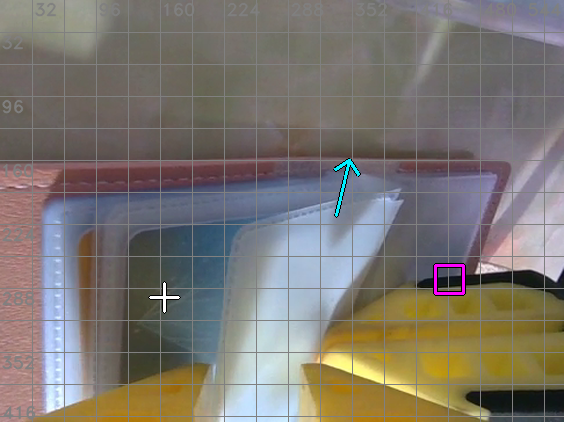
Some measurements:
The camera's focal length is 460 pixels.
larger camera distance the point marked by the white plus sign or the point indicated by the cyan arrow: the point indicated by the cyan arrow
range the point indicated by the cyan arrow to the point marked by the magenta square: 5.6 cm
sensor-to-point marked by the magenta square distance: 14.3 cm
